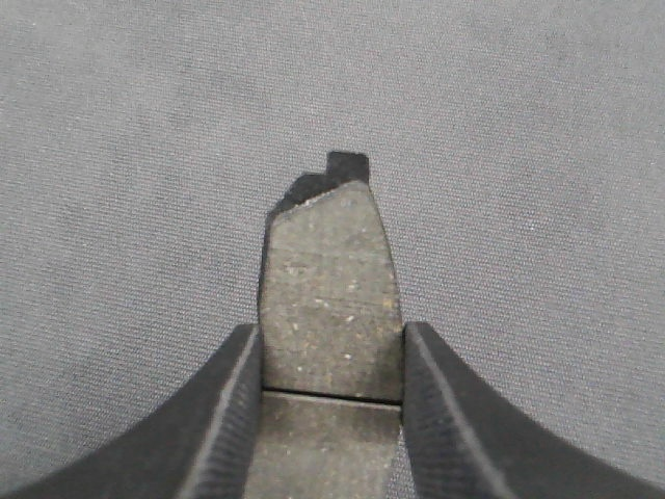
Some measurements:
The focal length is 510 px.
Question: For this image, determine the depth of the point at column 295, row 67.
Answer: 28 cm

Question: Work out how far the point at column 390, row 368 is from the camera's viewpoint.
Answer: 12 cm

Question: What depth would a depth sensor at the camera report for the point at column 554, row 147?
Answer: 26 cm

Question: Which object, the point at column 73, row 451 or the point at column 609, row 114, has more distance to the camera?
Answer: the point at column 609, row 114

